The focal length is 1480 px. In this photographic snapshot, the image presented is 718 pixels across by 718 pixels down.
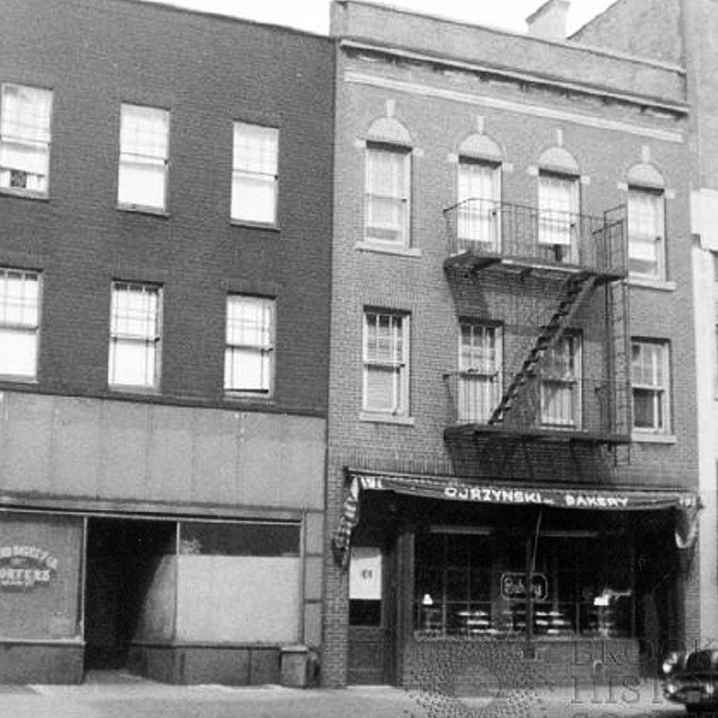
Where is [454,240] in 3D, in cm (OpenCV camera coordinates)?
(177, -220, 2742)

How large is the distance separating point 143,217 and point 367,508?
645cm

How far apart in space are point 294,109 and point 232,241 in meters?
2.76

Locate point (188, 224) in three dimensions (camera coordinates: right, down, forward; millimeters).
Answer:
(-2941, -2334, 25479)

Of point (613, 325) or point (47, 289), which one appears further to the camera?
point (613, 325)

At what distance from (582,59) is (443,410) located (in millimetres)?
8068

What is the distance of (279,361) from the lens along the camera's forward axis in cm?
2575

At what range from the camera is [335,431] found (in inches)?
1021

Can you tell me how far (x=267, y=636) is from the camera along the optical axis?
25058 millimetres

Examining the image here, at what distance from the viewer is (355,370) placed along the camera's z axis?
86.3 feet

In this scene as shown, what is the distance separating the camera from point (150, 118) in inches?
1004

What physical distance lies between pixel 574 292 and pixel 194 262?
7.33m

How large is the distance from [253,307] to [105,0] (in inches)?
230

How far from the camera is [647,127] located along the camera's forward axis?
29984mm

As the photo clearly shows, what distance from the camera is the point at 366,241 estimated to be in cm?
2672

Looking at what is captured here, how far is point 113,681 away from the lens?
2425 cm

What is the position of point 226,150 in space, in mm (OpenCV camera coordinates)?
(-2333, -3679, 25948)

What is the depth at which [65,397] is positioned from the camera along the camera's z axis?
23841 millimetres

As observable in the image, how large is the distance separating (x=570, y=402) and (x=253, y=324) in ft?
21.6
